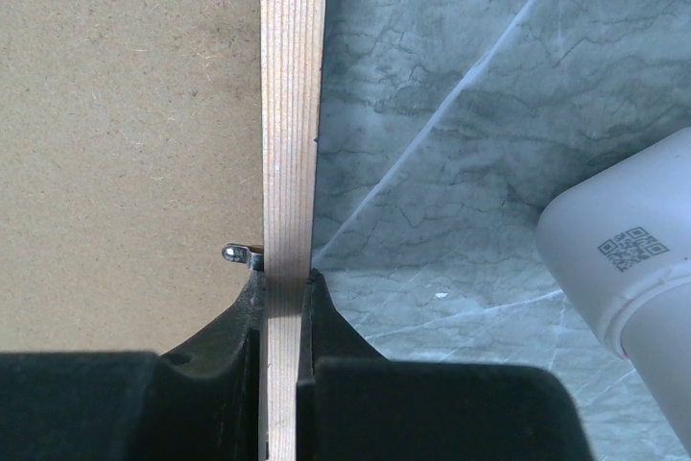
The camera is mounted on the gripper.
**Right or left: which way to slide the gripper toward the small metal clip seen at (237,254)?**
Left, that's it.

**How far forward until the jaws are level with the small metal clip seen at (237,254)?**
0.008 m ahead.

